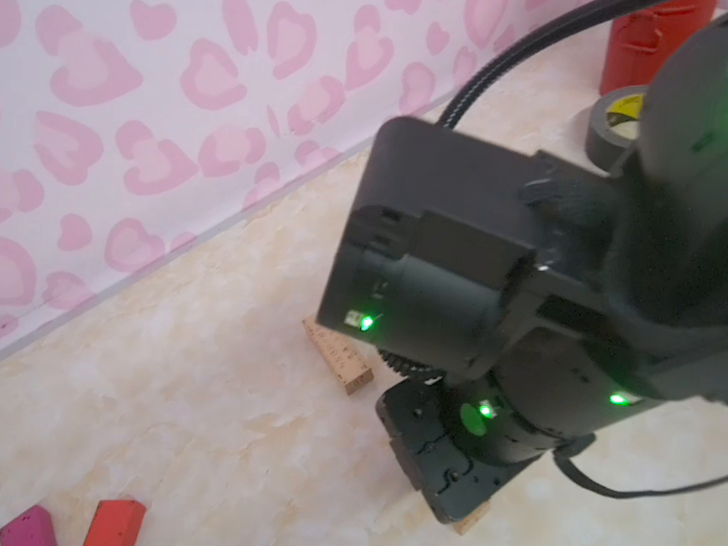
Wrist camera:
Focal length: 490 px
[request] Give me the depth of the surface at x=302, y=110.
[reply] That's 22.2 inches.
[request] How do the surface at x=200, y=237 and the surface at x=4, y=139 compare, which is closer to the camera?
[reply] It looks like the surface at x=4, y=139 is nearer.
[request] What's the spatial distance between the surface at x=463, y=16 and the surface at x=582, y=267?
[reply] ~22.5 inches
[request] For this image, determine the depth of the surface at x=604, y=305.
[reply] Its depth is about 4.6 inches.
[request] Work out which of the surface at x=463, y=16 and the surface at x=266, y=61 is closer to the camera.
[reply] That's the surface at x=266, y=61.
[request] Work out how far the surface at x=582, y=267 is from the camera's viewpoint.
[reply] It's about 4.9 inches away.
